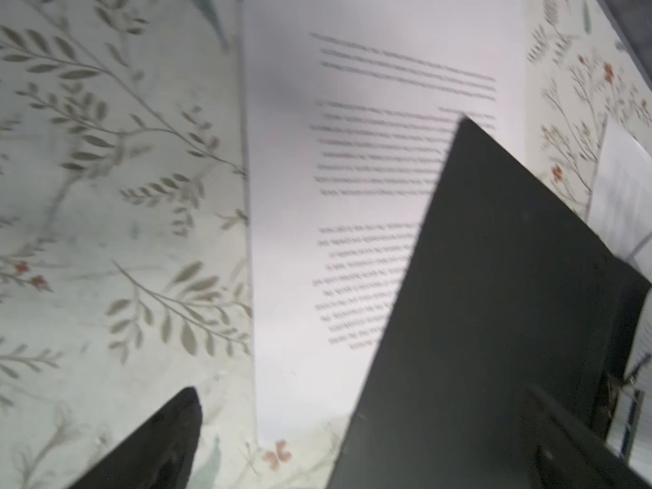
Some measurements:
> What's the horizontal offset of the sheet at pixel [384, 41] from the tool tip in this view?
0.018 m right
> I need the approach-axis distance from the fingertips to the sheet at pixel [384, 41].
0.152 m
